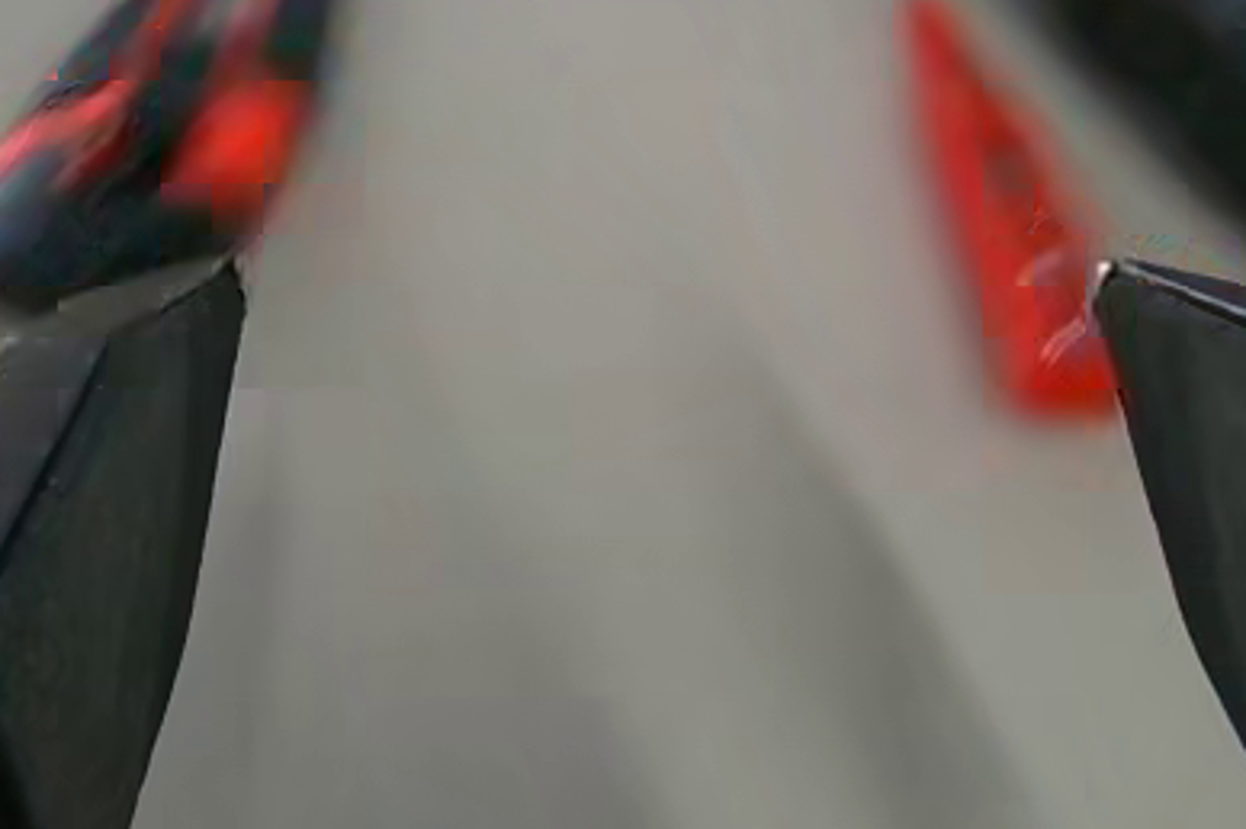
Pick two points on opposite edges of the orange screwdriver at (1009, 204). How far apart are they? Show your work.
Physical size: about 1.7 cm
Opposite edges: (943, 226), (1060, 189)
Apparent size = sqrt((1060 - 943)^2 + (226 - 189)^2) = 123 px
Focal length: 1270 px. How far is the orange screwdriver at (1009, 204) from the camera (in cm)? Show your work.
Distance from the camera = focal length * physical size / apparent size = 1270 * 1.7 / 123 = 17.6 cm
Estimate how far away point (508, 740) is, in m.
0.124
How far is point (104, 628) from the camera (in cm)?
7.2
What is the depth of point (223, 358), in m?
0.101
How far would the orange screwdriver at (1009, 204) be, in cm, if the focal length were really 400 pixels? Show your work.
Distance from the camera = focal length * physical size / apparent size = 400 * 1.7 / 123 = 5.5 cm
